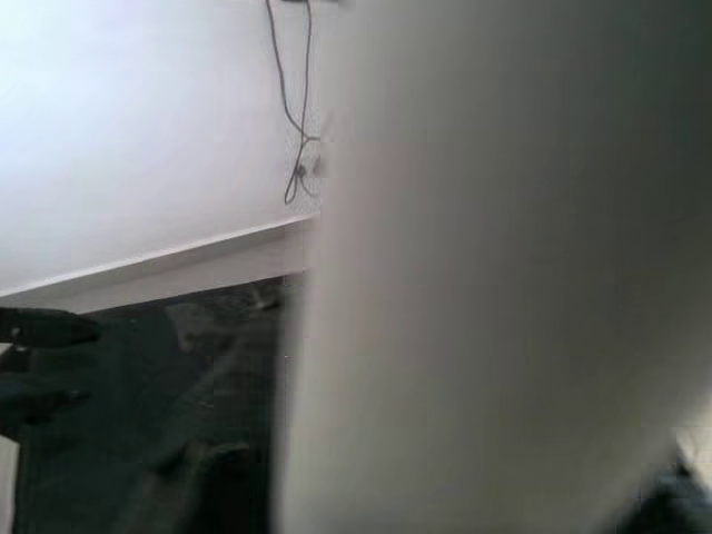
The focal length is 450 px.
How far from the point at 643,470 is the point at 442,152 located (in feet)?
0.236

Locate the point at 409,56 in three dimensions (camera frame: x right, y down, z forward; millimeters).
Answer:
(14, -57, 123)

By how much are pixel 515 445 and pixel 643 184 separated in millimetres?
54

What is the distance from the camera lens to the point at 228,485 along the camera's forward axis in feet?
0.215

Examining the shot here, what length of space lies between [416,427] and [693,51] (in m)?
0.087

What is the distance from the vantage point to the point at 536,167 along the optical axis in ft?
0.291

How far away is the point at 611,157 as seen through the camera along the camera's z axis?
0.086m

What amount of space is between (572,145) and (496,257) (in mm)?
26

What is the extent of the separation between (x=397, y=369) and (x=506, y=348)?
2.2 centimetres

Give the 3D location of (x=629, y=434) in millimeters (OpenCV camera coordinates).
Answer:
(50, 31, 82)

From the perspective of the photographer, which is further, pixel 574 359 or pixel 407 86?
pixel 407 86

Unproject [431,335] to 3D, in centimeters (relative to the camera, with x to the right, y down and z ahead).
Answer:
(1.5, 1.5, 9.3)

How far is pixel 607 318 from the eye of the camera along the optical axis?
0.086 m

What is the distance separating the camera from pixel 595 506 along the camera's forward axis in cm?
7.4

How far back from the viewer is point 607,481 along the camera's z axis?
7.6cm

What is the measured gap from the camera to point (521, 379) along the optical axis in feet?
0.279

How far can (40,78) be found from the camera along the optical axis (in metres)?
0.817

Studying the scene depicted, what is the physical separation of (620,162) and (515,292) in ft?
0.103

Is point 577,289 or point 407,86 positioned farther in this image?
point 407,86

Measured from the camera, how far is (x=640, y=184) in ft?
0.279
